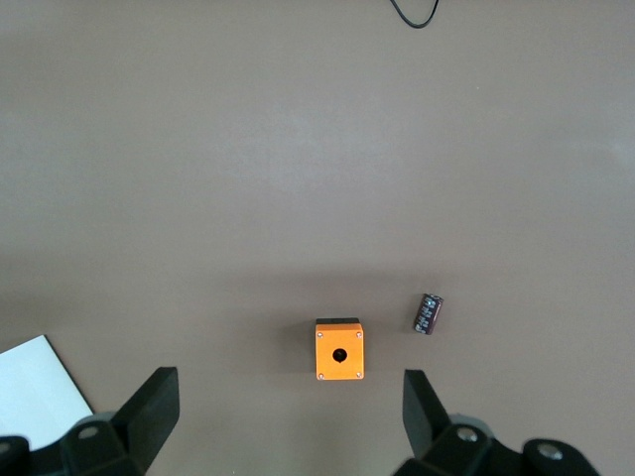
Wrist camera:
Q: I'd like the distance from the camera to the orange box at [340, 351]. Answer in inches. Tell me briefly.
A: I'd say 23.0 in.
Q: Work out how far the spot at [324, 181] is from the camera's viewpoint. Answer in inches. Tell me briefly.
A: About 24.0 in from the camera.
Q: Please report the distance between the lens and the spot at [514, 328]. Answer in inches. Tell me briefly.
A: Its depth is about 25.1 in.
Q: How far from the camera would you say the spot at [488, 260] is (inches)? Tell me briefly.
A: Depth: 24.6 in.
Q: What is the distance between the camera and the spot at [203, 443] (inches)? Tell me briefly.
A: Around 26.0 in.
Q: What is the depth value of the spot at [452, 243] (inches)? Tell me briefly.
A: Approximately 24.5 in.
